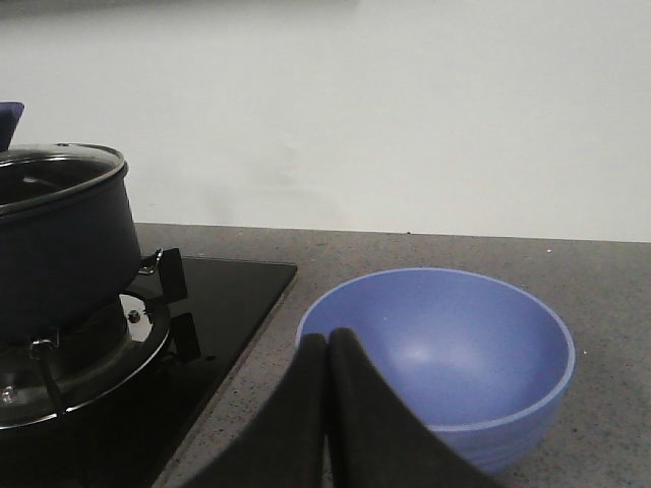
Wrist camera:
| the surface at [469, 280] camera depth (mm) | 333 |
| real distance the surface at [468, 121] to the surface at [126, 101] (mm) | 393 |
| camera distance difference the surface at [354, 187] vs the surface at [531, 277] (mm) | 102 |
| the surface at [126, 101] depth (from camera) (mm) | 593 |
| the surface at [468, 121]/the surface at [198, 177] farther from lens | surface at [198, 177] |
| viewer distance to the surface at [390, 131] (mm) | 533 |
